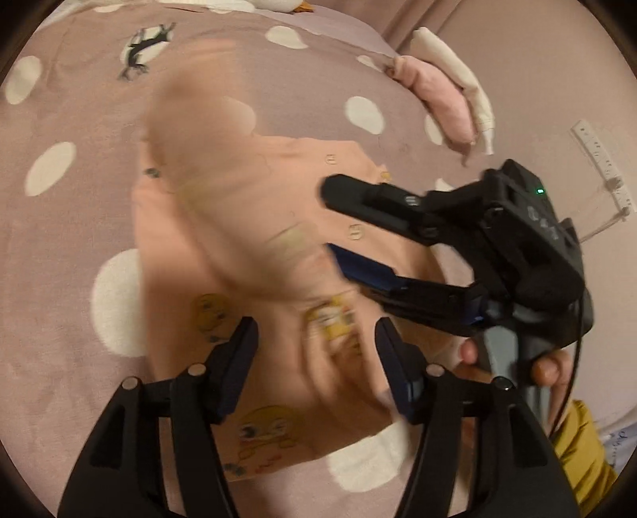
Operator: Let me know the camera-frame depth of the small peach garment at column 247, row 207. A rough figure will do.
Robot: 16 cm
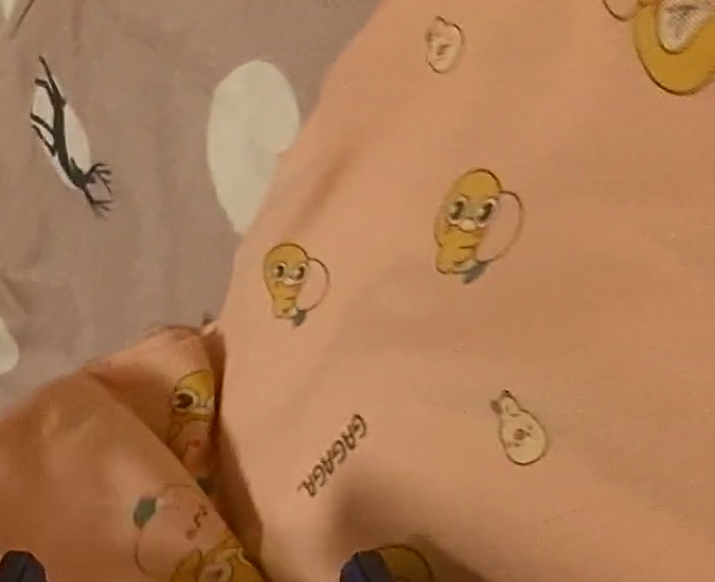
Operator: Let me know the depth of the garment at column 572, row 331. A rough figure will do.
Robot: 10 cm
